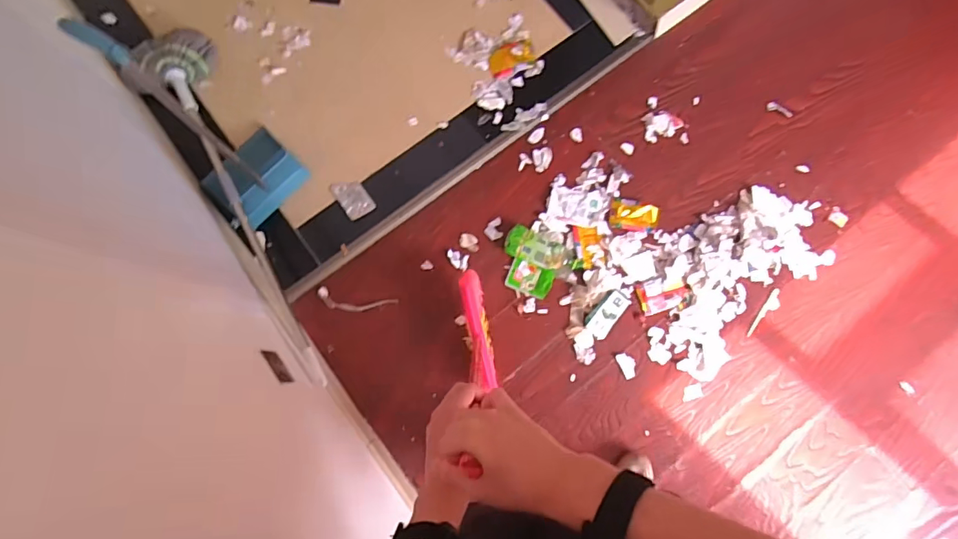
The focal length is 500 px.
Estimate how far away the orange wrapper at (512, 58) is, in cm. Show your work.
Opposite edges: (488, 70), (533, 47)
Physical size ≈ 15.4 cm
Size in the image = √((533 - 488)² + (70 - 47)²) = 51 px
Distance from the camera = focal length × physical size / size in the image = 500 × 15.4 / 51 = 151.0 cm
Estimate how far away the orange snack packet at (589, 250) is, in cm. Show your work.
Opposite edges: (583, 227), (591, 268)
Physical size ≈ 12.0 cm
Size in the image = √((591 - 583)² + (268 - 227)²) = 42 px
Distance from the camera = focal length × physical size / size in the image = 500 × 12.0 / 42 = 142.9 cm
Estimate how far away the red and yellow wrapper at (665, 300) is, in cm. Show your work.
Opposite edges: (638, 302), (687, 285)
Physical size ≈ 14.4 cm
Size in the image = √((687 - 638)² + (302 - 285)²) = 52 px
Distance from the camera = focal length × physical size / size in the image = 500 × 14.4 / 52 = 138.5 cm
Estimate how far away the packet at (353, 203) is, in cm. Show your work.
Opposite edges: (339, 182), (362, 217)
Physical size ≈ 12.0 cm
Size in the image = √((362 - 339)² + (217 - 182)²) = 42 px
Distance from the camera = focal length × physical size / size in the image = 500 × 12.0 / 42 = 142.9 cm
